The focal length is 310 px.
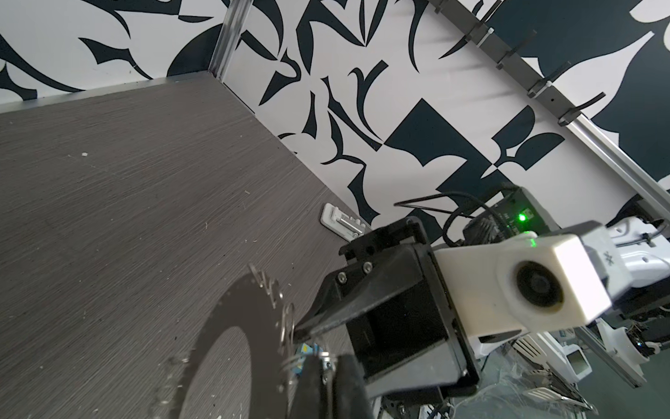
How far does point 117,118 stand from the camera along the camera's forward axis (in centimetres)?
55.2

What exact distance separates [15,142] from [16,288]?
0.22 meters

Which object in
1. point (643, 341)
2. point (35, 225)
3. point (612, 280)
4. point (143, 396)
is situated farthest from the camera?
point (643, 341)

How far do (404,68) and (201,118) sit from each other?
1.511ft

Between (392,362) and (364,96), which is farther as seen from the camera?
(364,96)

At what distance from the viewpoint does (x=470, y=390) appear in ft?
0.59

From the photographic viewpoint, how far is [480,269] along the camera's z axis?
173mm

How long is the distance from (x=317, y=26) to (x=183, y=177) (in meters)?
0.44

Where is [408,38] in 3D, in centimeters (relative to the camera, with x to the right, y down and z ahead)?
(15.3, -33.6, 64.2)

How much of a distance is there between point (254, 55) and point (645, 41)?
78.7 centimetres

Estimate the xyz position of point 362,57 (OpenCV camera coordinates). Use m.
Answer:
(0.063, -0.324, 0.695)

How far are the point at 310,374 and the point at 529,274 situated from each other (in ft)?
0.37

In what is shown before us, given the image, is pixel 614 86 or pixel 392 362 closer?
pixel 392 362

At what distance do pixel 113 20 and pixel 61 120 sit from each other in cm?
19.0

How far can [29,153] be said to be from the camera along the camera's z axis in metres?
0.43

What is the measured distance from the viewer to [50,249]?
38.3 cm

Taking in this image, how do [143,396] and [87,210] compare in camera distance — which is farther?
[87,210]

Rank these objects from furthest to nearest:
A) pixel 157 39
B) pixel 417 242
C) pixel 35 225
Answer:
1. pixel 157 39
2. pixel 35 225
3. pixel 417 242

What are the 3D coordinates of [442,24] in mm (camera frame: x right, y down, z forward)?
(214, -344, 608)

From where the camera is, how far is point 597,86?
21.97 inches

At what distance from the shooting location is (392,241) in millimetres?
210

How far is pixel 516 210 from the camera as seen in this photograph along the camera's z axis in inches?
8.82

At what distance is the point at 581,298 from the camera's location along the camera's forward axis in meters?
0.12
